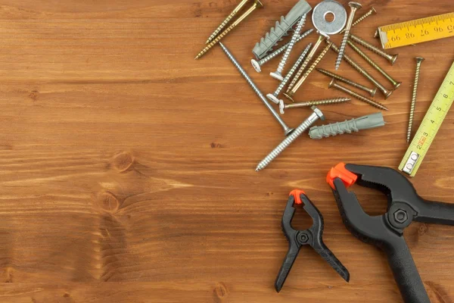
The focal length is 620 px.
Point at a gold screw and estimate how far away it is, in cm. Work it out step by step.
Position in the image: (307, 73)
Edge pixels: (287, 98), (331, 42)
Size in the image = sqrt((331 - 287)^2 + (98 - 42)^2) = 71 px
Actual size ≈ 5.1 cm
Distance = focal length * actual size / size in the image = 620 * 5.1 / 71 = 44.5 cm
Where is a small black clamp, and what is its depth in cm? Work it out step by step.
Position in the image: (305, 238)
Edge pixels: (296, 190), (346, 281)
Size in the image = sqrt((346 - 296)^2 + (281 - 190)^2) = 104 px
Actual size ≈ 7.1 cm
Distance = focal length * actual size / size in the image = 620 * 7.1 / 104 = 42.3 cm
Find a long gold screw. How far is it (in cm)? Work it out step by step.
Position in the image: (414, 96)
Edge pixels: (408, 142), (420, 57)
Size in the image = sqrt((420 - 408)^2 + (142 - 57)^2) = 86 px
Actual size ≈ 6.3 cm
Distance = focal length * actual size / size in the image = 620 * 6.3 / 86 = 45.4 cm
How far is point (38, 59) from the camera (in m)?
0.46
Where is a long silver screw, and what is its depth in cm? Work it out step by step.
Position in the image: (256, 90)
Edge pixels: (219, 42), (289, 133)
Size in the image = sqrt((289 - 219)^2 + (133 - 42)^2) = 115 px
Actual size ≈ 8.1 cm
Distance = focal length * actual size / size in the image = 620 * 8.1 / 115 = 43.7 cm
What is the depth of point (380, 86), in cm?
44.8
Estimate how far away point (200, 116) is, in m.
0.45
